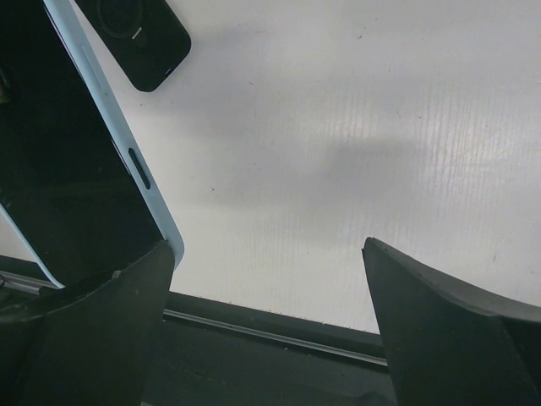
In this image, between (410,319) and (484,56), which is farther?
(484,56)

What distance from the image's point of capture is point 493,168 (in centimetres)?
24.9

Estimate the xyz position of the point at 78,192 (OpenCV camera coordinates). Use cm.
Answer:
(-8.7, -0.7, 14.8)

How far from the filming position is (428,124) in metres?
0.256

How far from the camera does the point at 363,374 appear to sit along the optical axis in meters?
0.317

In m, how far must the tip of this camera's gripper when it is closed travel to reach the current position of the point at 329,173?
0.157

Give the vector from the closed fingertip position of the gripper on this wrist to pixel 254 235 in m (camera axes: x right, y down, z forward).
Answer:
(-0.015, 0.010, 0.176)

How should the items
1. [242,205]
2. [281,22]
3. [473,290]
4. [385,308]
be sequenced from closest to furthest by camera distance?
[473,290], [385,308], [281,22], [242,205]

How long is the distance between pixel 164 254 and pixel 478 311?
4.33 inches

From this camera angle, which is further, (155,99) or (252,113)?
(155,99)

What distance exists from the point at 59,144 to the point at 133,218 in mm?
43

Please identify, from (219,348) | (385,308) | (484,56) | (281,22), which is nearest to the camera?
(385,308)

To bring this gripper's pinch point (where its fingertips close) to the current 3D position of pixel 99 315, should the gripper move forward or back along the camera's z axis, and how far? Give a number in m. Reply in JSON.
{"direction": "back", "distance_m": 0.065}

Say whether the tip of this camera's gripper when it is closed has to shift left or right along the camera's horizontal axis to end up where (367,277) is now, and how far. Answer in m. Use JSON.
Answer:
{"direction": "right", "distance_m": 0.044}

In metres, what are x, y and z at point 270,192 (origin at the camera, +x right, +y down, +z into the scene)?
(-0.001, -0.014, 0.311)

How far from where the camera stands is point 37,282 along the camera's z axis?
44.8 centimetres

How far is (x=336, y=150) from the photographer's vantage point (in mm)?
283

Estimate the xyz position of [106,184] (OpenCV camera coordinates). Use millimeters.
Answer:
(-71, -10, 143)

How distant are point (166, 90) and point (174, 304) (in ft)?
0.767

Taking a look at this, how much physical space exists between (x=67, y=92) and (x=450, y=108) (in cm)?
25.0

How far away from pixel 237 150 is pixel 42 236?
0.602 ft

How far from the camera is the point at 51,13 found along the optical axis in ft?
0.362

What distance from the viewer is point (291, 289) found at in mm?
325

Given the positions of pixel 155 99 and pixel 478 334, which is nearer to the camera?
pixel 478 334

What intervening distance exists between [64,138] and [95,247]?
0.181 ft

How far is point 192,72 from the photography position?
1.017 feet

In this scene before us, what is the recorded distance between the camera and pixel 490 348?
64mm
